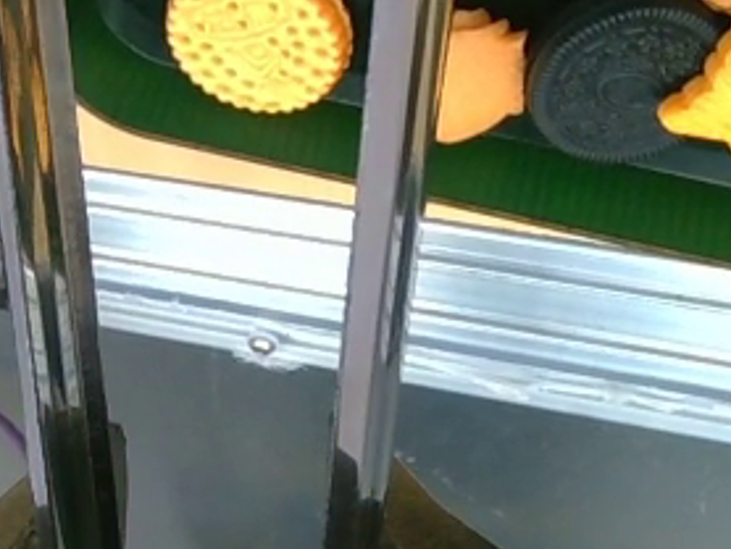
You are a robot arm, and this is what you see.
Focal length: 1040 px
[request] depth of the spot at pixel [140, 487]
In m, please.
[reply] 0.523 metres.
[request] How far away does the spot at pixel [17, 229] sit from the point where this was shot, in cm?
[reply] 8.6 centimetres.
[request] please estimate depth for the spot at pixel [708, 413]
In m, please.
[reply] 0.374 metres.
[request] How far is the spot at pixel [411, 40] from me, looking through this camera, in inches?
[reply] 3.1 inches.
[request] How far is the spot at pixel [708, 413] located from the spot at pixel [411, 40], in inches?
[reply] 12.7 inches.
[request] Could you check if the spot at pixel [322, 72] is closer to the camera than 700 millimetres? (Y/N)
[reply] Y.
